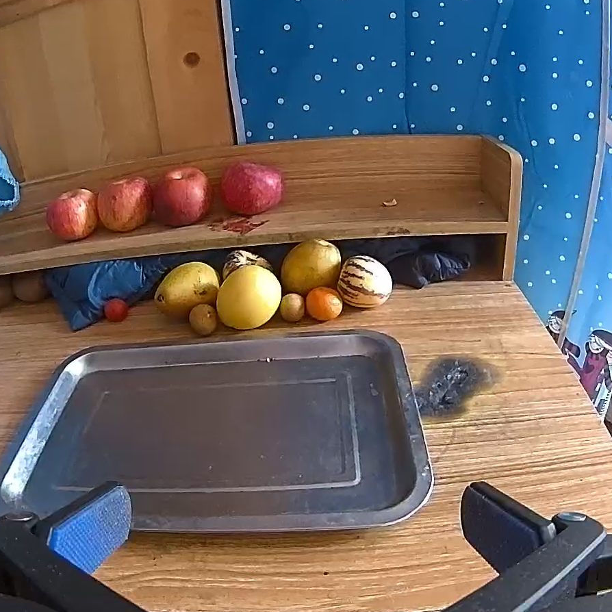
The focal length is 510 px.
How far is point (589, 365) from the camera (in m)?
0.621
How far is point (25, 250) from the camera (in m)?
0.550
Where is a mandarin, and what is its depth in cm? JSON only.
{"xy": [324, 304], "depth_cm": 46.4}
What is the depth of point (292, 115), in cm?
52.8
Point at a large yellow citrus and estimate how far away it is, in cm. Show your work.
Pixel: (249, 295)
Endpoints: (218, 290), (278, 305)
Size in pixels = √((278 - 218)² + (305 - 290)²) = 62 px
Physical size ≈ 5.7 cm
Depth = focal length · physical size / size in pixels = 510 · 5.7 / 62 = 46.9 cm
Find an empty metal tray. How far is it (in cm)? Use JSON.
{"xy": [43, 417], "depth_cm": 38.1}
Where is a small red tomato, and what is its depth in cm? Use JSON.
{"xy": [114, 310], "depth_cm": 51.0}
